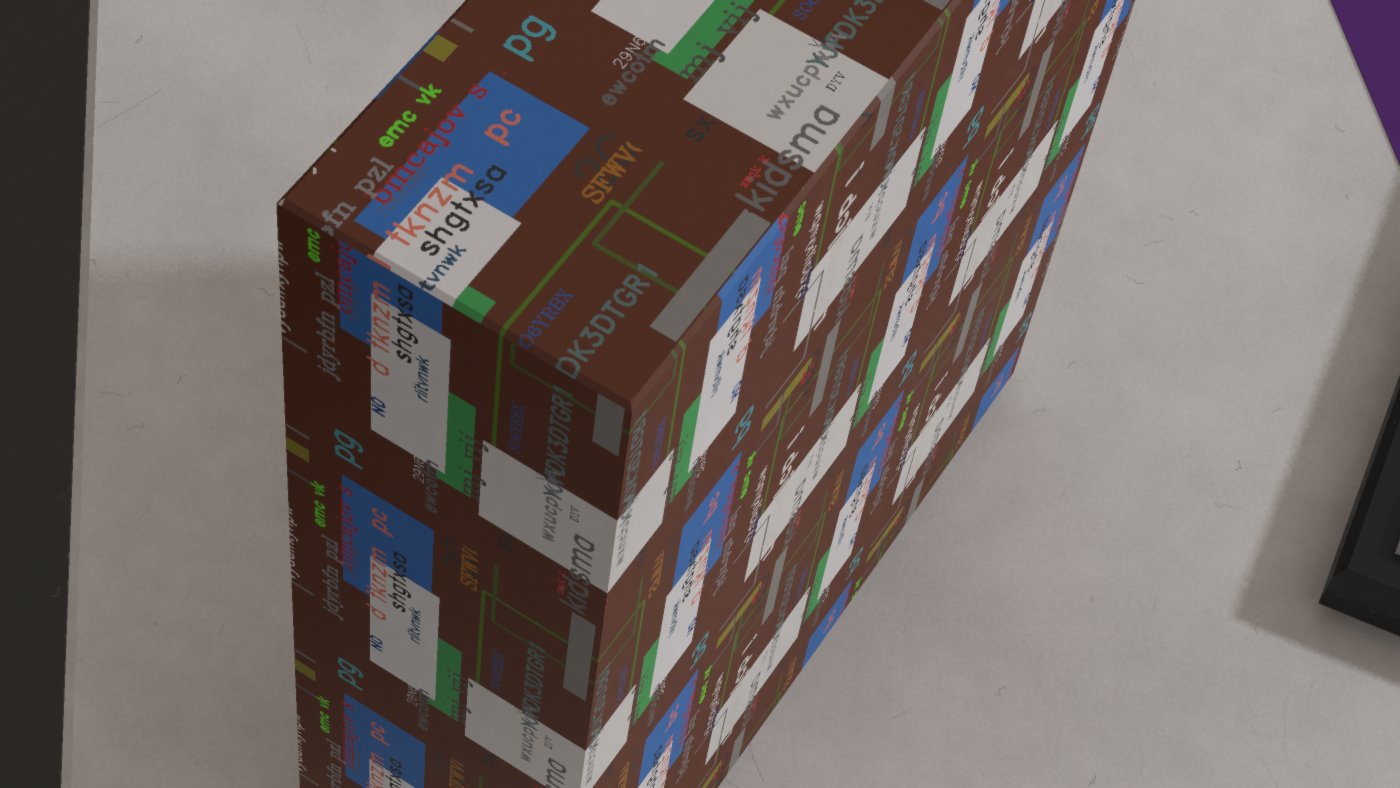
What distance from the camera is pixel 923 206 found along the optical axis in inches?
17.76

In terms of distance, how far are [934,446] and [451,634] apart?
0.16 m

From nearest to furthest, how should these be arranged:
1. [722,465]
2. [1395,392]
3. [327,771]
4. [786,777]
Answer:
[722,465] < [327,771] < [786,777] < [1395,392]

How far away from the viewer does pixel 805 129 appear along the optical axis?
1.275 ft

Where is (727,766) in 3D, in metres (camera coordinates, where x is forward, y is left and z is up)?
(0.555, -0.005, -0.068)

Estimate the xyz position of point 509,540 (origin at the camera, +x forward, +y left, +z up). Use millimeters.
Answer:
(405, 26, -20)

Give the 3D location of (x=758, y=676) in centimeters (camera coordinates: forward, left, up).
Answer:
(53.5, -1.0, -5.0)

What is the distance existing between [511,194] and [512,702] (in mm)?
94

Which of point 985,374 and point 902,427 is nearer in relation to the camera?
point 902,427

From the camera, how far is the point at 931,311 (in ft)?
1.64

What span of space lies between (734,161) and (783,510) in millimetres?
104

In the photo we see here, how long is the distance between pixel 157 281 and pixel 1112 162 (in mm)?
203

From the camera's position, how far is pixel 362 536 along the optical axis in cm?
43.0

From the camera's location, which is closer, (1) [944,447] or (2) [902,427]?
(2) [902,427]

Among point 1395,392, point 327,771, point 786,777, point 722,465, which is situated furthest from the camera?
point 1395,392

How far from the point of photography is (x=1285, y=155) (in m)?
0.65

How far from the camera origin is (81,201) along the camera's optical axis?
56.21 inches

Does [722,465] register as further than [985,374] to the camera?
No

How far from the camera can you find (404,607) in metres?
0.44

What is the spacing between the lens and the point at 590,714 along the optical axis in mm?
430

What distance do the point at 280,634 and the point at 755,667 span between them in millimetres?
97

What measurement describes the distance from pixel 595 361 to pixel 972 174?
0.12 meters

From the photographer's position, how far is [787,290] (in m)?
0.40
